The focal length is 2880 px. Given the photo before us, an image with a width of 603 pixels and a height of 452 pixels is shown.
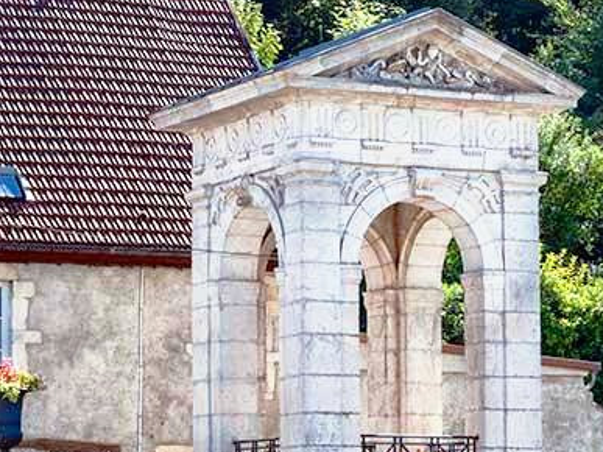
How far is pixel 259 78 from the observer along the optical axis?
32.7 meters

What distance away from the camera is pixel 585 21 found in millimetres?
71253

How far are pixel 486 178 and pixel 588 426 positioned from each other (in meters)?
10.1

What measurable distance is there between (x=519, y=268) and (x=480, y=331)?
865mm

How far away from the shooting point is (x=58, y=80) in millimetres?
42785

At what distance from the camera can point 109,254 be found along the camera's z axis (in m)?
39.7

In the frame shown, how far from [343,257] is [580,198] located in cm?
3052

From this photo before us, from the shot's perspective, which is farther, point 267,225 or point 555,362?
point 555,362

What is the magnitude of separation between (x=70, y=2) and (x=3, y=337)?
7.24 metres

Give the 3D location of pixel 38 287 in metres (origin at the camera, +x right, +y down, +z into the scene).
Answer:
(-3.60, 0.84, 39.56)

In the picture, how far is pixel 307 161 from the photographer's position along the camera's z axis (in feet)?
106

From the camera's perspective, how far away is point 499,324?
33.4m

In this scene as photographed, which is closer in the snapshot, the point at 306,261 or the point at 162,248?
the point at 306,261

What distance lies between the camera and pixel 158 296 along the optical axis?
4016cm

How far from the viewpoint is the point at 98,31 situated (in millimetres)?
44162

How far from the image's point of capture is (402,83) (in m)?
32.9

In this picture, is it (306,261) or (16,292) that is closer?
(306,261)

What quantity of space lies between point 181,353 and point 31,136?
396 centimetres

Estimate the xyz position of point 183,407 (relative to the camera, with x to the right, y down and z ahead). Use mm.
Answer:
(-1652, 2533, 40277)

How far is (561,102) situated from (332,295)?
3.73 metres

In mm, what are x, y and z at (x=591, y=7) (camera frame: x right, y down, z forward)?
(7251, -5479, 72130)
